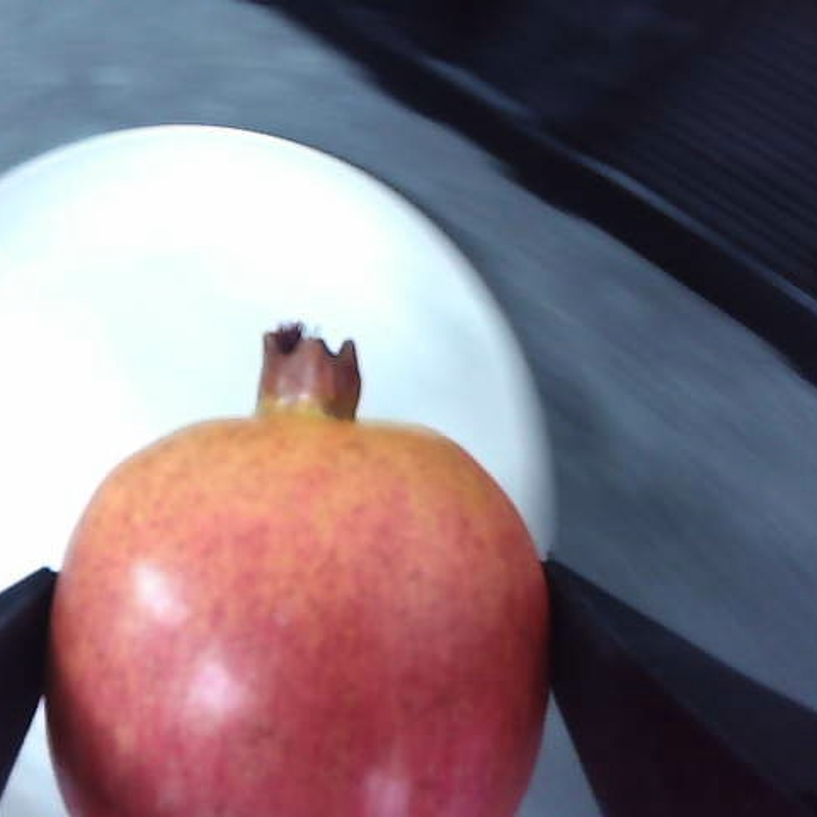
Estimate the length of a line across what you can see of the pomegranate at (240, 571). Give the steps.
Physical size ≈ 6.7 cm
Edge pixels: (63, 571), (540, 571)
Apparent size = 540 - 63 = 477 px
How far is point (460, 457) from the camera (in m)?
0.112
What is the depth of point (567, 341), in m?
0.220
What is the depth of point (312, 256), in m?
0.227
